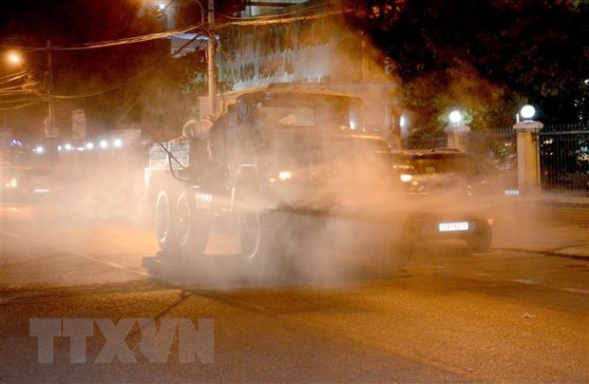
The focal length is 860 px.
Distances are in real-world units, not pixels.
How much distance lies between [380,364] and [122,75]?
40280mm

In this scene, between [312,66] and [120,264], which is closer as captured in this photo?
[120,264]

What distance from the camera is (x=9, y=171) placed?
4238cm

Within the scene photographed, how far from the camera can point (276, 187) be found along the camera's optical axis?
1291cm

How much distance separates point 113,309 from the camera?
9688 mm

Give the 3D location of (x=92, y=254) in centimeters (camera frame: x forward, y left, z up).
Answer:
(1568, 366, -113)

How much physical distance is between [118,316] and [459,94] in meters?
15.6

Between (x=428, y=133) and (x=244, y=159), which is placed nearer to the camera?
(x=244, y=159)

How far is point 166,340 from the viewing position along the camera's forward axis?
7957 millimetres

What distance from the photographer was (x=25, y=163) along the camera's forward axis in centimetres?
5022

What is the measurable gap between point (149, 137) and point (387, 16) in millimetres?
8455

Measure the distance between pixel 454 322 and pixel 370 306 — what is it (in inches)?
48.3

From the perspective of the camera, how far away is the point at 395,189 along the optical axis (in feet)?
44.4

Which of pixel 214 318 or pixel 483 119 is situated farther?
pixel 483 119

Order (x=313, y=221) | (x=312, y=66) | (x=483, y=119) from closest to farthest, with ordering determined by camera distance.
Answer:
(x=313, y=221)
(x=483, y=119)
(x=312, y=66)

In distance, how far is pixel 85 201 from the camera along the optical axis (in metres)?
36.5

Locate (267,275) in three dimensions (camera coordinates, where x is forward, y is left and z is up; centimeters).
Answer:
(1255, 39, -121)

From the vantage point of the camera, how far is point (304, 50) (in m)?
42.1

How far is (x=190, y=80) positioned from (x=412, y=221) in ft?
95.9

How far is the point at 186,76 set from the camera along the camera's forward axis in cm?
4156

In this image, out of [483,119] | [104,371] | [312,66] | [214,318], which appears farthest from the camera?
[312,66]

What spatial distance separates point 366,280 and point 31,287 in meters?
4.55

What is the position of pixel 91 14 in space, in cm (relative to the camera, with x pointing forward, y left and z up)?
(4422, 1038, 907)
